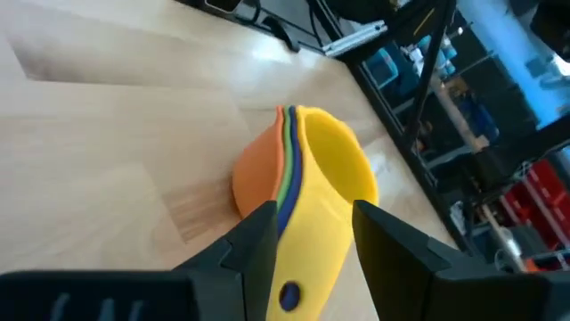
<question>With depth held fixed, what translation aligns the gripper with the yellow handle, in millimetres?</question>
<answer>1 millimetre to the right, 9 millimetres down</answer>
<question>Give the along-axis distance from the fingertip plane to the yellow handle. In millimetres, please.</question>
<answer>~9 millimetres</answer>
